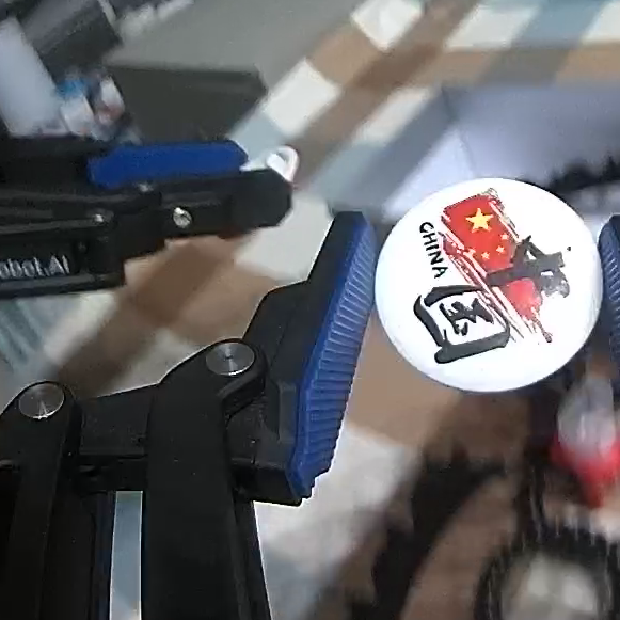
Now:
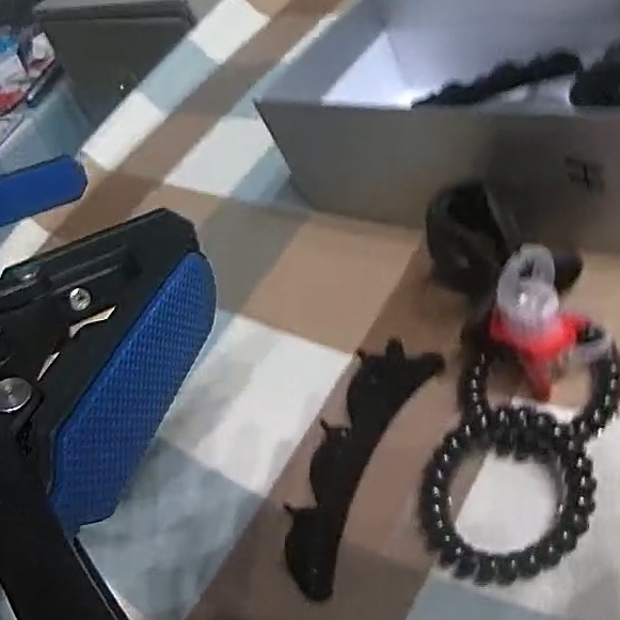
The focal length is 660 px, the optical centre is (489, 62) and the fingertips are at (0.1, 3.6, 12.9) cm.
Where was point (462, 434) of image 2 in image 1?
[517, 545]
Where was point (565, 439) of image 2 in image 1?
[612, 556]
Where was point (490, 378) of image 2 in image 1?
[547, 490]
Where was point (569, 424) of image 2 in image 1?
[618, 543]
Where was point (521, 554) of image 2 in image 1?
out of view
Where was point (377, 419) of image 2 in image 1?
[437, 523]
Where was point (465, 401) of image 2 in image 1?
[522, 514]
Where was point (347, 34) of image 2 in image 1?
[417, 129]
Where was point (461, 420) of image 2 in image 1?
[517, 532]
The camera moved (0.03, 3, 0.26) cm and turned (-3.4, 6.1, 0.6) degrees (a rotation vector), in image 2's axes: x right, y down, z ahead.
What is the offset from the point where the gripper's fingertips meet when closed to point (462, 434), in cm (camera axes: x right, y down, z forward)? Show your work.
Same point in image 1: (517, 545)
Lens distortion: too large to triangulate
Depth by eye: about 16.7 cm
Right of the camera: about -0.8 cm
Down from the camera: about 10.7 cm
Offset = (right, down, depth) - fingertips = (-0.8, 10.7, 16.7) - (0.1, 3.6, 12.9) = (-0.9, 7.1, 3.8) cm
Between the fingers? no
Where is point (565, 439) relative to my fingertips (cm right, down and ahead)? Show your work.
Same point in image 1: (612, 556)
Lens distortion: too large to triangulate
Depth by eye: about 15.6 cm
Right of the camera: about 2.0 cm
Down from the camera: about 10.1 cm
Offset = (right, down, depth) - fingertips = (2.0, 10.1, 15.6) - (0.1, 3.6, 12.9) = (1.9, 6.5, 2.7) cm
Between the fingers? no
